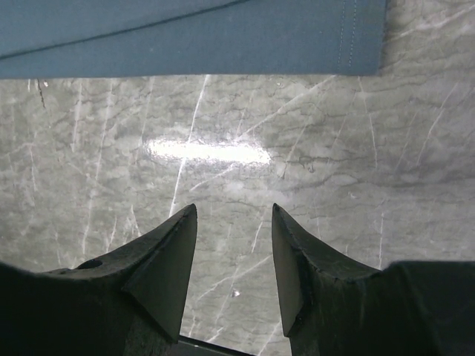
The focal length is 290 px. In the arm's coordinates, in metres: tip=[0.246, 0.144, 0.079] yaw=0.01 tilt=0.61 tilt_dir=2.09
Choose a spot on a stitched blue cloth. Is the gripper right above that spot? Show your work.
Stitched blue cloth: at (53, 38)
Going straight down, the gripper lands at: (268, 171)
Gap right in the image ≈ -0.172 m
Gap up in the image ≈ 0.093 m
Image right, in the arm's axes = (cos(yaw), sin(yaw)) = (cos(0.01), sin(0.01)) = (1.000, 0.010)
Image up, in the arm's axes = (-sin(yaw), cos(yaw)) = (-0.010, 1.000)
Move = gap right × image right + gap up × image up = -0.172 × (1.000, 0.010) + 0.093 × (-0.010, 1.000) = (-0.173, 0.091) m
Target = tip + move = (0.246, 0.144) + (-0.173, 0.091) = (0.073, 0.235) m
Length of the move = √((-0.173)² + 0.091²) = 0.195 m
Lined up (within 0.02 m)? 0.195 ≥ 0.02, so no
